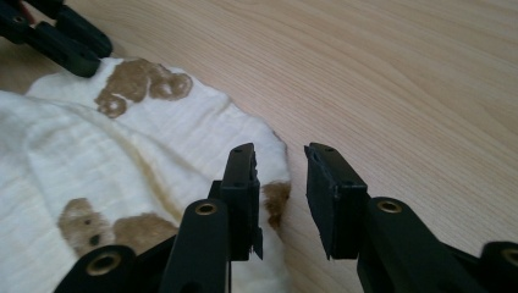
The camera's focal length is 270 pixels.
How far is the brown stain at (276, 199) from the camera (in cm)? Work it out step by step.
Actual size ≈ 2.4 cm
Endpoints: (276, 181), (276, 228)
Size in the image = 228 − 181 = 47 px
Distance from the camera = focal length × actual size / size in the image = 270 × 2.4 / 47 = 13.8 cm
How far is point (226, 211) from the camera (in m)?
0.068
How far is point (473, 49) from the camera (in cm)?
18.5
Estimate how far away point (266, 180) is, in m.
0.142
